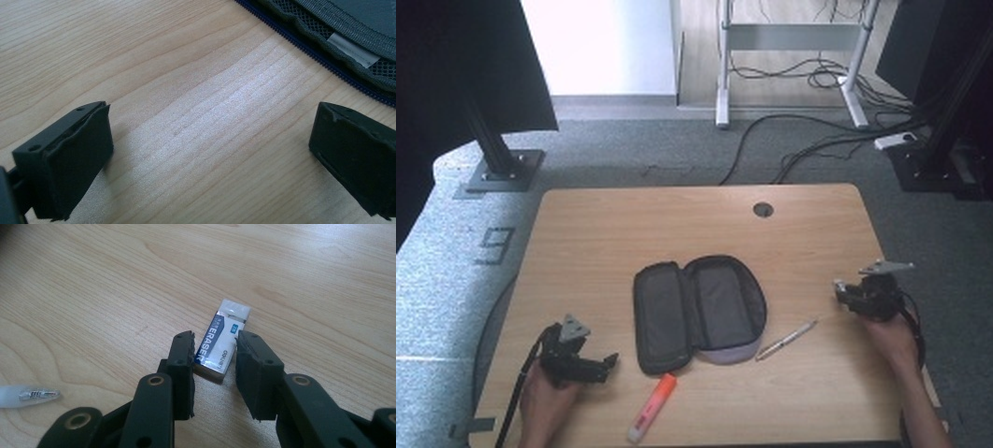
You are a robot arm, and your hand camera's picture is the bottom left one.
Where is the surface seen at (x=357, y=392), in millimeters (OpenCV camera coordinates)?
(83, 29, 104)

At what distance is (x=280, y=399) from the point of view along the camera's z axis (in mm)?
68

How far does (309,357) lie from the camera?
11.3 cm

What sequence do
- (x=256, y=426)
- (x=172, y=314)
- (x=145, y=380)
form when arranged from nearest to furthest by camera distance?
1. (x=145, y=380)
2. (x=256, y=426)
3. (x=172, y=314)

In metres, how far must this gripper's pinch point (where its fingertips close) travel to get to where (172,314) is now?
0.04

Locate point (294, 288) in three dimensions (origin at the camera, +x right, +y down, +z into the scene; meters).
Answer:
(0.064, -0.031, 0.134)

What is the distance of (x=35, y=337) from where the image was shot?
0.410 feet

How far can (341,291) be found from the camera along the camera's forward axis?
5.17 inches

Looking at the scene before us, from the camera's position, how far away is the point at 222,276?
0.14m

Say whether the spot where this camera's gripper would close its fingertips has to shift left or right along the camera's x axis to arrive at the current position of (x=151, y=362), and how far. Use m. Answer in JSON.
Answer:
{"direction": "left", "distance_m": 0.035}

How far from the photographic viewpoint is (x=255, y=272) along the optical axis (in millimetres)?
141

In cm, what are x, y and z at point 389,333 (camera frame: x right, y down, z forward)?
(11.2, -0.1, 11.7)

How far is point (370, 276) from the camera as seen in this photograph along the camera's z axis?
13.6 cm

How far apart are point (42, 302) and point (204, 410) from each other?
128 millimetres

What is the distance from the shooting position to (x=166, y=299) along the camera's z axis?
13.4cm

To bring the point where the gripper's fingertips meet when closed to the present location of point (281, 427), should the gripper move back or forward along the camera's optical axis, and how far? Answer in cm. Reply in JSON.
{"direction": "back", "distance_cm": 4.5}

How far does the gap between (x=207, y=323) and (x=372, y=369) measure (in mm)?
93

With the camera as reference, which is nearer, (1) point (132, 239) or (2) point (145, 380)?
(2) point (145, 380)

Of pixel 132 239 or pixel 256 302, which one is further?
pixel 132 239

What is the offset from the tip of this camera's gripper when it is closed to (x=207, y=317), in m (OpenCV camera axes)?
(-0.002, -0.018, 0.014)

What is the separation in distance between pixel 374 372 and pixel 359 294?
0.170 feet

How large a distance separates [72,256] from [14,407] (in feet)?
0.36

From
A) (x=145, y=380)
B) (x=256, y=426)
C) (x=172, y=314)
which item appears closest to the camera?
(x=145, y=380)

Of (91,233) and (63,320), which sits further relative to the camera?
(91,233)

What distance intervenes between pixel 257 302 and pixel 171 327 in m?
0.06

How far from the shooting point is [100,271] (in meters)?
0.15

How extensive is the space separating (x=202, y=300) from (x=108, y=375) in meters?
0.07
